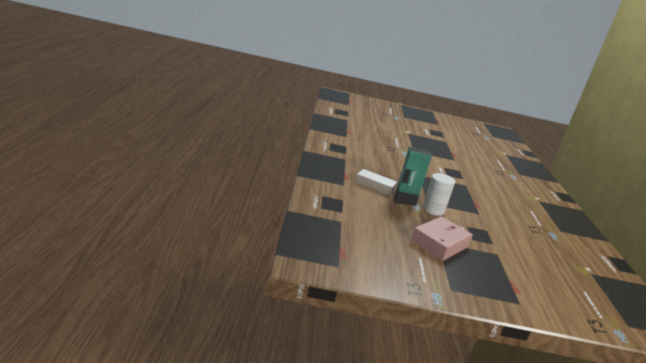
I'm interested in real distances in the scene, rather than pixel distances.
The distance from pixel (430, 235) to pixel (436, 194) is 112 millimeters.
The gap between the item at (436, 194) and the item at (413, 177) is 11 millimeters.
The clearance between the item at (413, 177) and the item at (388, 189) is 6 millimeters.
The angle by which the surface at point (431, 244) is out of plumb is 0°.
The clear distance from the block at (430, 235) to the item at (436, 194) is 43 millimeters.
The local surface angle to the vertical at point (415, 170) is 0°.
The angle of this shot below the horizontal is 25°.
